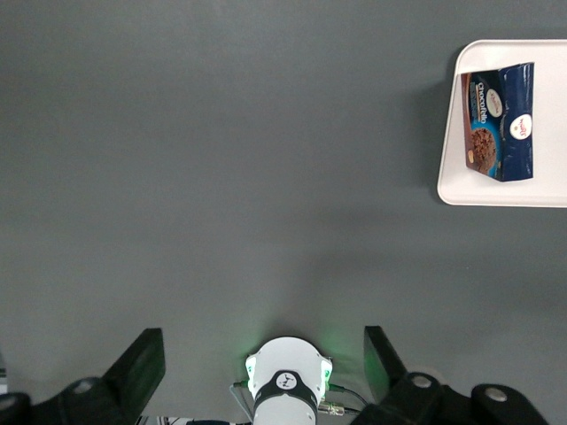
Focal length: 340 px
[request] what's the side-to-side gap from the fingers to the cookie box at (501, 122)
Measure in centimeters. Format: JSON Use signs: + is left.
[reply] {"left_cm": -28.7}
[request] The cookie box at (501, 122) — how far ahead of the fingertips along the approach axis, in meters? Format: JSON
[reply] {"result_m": 0.291}
